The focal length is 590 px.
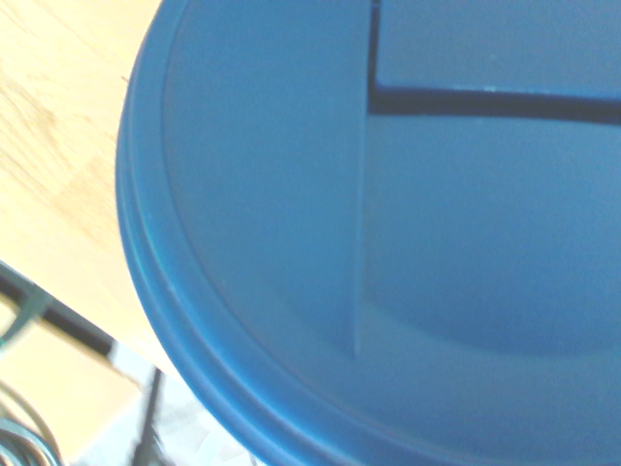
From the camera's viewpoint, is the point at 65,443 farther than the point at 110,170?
Yes

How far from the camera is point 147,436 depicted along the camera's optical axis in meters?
0.797

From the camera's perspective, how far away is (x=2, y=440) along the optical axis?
0.607 m

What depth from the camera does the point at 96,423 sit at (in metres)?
0.637

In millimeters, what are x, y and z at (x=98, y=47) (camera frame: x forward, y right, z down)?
(343, -122, -109)

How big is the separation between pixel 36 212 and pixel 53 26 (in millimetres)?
117

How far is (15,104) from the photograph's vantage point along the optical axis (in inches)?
13.85

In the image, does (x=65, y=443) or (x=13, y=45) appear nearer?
(x=13, y=45)

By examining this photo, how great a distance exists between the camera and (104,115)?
1.179 feet

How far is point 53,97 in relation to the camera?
13.89 inches

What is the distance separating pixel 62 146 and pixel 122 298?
0.112 meters

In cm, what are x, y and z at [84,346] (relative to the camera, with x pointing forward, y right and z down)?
(59.7, -22.7, 11.2)

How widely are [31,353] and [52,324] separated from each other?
0.128 ft

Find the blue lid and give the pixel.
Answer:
(388, 244)

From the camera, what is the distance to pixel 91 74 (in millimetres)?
349

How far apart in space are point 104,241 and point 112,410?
309 mm

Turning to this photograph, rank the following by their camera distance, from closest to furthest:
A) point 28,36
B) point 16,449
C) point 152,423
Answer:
point 28,36 → point 16,449 → point 152,423

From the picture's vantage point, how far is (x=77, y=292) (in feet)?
1.335
